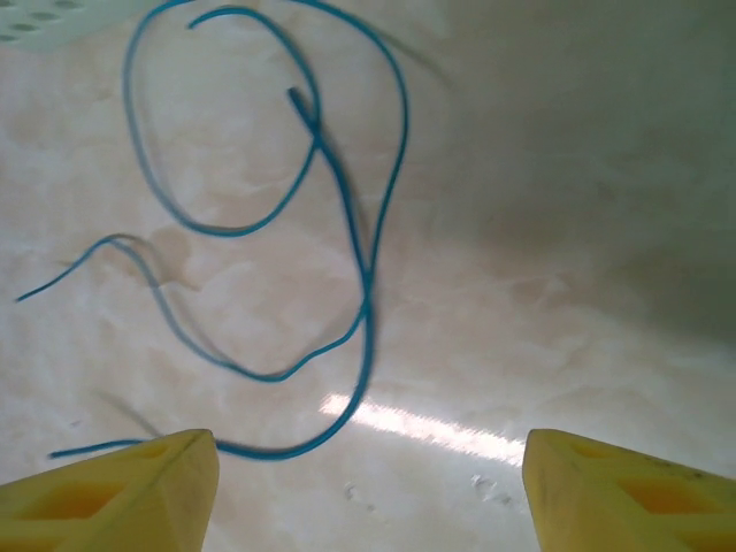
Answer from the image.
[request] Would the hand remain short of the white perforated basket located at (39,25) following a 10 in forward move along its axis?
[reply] no
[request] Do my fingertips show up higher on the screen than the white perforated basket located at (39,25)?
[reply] no
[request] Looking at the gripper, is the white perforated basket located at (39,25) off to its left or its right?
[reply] left
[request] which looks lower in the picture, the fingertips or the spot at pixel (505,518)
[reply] the spot at pixel (505,518)
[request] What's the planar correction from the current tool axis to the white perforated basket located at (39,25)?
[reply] 5.1 in left, then 3.4 in up
